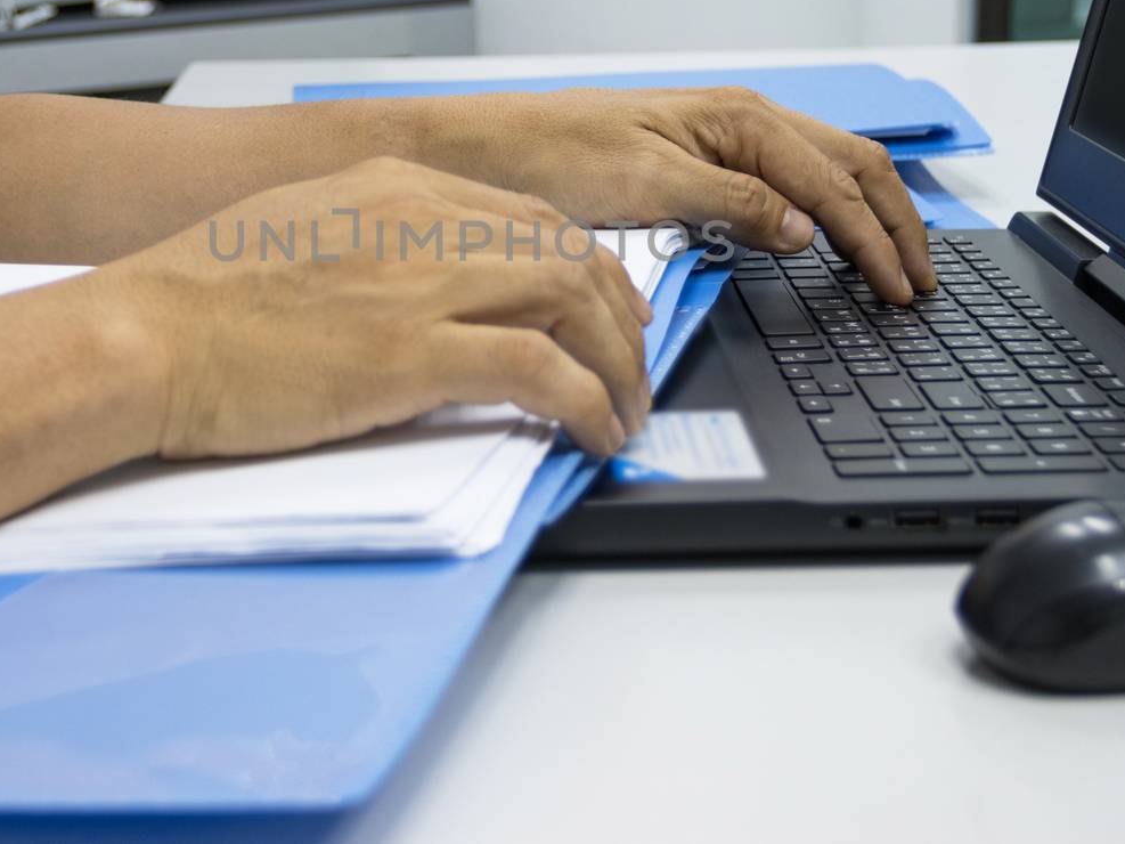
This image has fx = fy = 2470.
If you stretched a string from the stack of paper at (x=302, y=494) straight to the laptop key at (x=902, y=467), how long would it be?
approximately 169 mm
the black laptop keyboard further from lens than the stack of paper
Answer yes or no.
yes
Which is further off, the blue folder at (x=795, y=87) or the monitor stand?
the monitor stand
